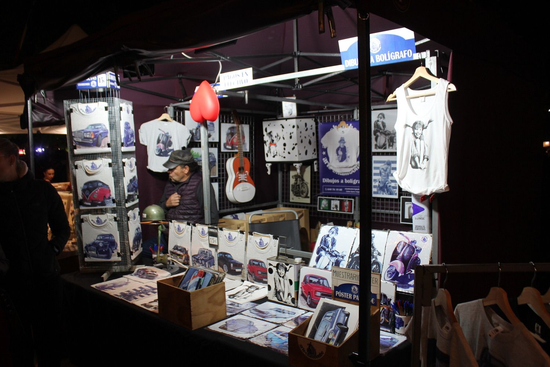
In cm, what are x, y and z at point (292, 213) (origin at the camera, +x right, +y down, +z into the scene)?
(24, 43, 539)

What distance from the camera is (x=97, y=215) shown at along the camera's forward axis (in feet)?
12.3

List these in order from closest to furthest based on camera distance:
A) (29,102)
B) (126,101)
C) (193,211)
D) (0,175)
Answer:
1. (0,175)
2. (29,102)
3. (126,101)
4. (193,211)

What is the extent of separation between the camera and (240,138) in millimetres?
5441

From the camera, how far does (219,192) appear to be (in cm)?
558

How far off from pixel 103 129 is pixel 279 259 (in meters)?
2.26

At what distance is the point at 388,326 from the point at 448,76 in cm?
161

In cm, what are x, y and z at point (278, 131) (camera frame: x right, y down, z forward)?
(5, -77, 568)

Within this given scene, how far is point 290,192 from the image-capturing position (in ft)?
21.0

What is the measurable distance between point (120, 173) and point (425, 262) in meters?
2.89

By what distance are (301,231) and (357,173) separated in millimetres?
1263

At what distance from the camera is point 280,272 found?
2500mm

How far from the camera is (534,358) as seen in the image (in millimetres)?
1324

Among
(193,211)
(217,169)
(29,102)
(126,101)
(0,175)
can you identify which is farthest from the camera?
(217,169)

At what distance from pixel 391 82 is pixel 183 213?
11.6 feet

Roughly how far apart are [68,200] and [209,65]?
269cm

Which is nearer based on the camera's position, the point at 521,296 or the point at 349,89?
the point at 521,296

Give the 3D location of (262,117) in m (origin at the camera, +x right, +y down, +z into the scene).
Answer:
(-0.21, -1.10, 6.36)

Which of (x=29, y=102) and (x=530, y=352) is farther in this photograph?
(x=29, y=102)

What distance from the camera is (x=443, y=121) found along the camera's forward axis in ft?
8.03

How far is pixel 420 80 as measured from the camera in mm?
5164

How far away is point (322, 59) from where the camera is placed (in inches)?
203

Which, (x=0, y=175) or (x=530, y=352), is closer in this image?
(x=530, y=352)
